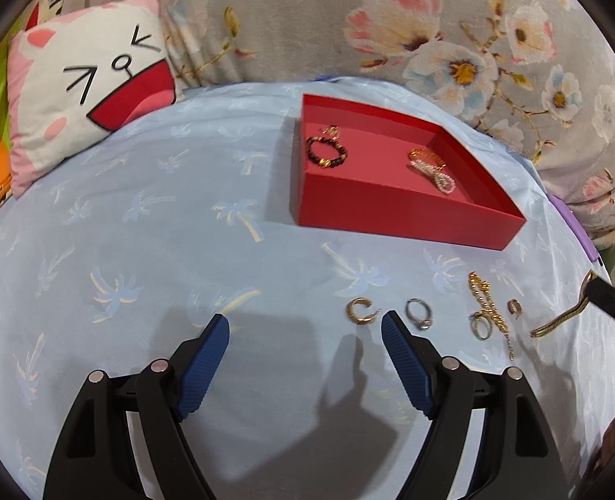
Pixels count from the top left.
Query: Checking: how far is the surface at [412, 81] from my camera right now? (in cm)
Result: 39.0 cm
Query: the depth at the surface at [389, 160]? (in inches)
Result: 11.7 in
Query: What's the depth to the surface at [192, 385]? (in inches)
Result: 2.7 in
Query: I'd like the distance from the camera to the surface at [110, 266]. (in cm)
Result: 13.4 cm
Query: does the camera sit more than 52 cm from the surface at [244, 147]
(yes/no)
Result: No
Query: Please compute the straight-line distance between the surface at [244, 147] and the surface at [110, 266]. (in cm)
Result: 20.3 cm
